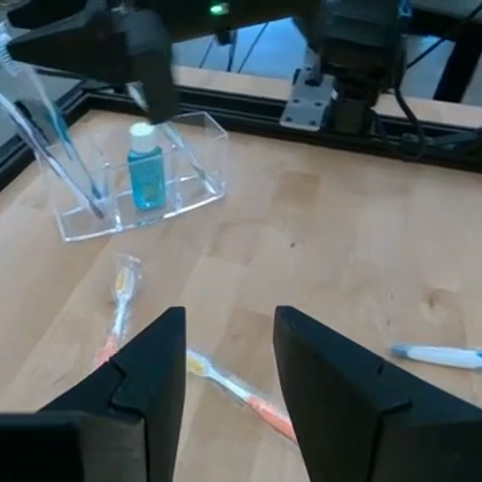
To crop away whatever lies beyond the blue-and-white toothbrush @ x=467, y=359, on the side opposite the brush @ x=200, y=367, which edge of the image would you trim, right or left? Right
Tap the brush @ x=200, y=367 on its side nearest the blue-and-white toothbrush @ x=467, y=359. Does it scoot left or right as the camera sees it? Left
